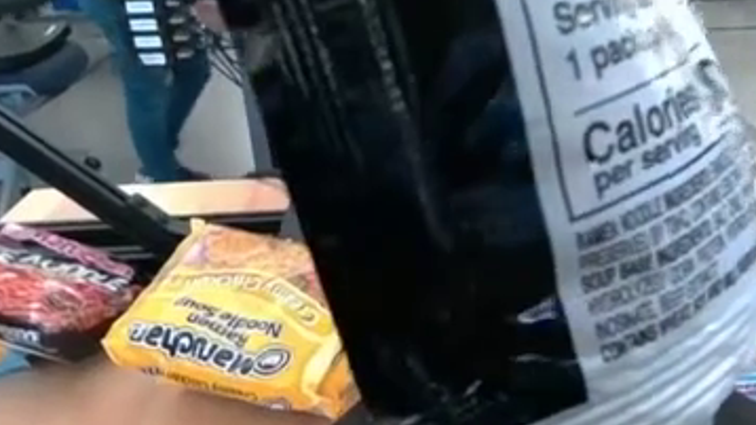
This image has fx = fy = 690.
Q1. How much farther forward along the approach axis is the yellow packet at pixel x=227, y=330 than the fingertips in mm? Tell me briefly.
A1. Still 234 mm.

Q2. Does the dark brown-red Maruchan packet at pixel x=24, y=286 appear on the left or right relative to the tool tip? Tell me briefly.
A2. Going by the photo, left.

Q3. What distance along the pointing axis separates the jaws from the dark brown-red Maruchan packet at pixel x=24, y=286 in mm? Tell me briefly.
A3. About 299 mm, forward only.

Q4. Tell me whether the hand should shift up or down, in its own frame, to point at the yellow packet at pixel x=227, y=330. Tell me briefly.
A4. The gripper should go down.

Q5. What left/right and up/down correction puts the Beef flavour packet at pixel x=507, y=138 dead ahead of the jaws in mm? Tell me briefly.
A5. Shift 5 mm to the left and 46 mm up.

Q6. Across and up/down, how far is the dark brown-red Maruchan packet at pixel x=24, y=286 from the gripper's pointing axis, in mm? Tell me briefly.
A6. Go 275 mm to the left and 100 mm down.

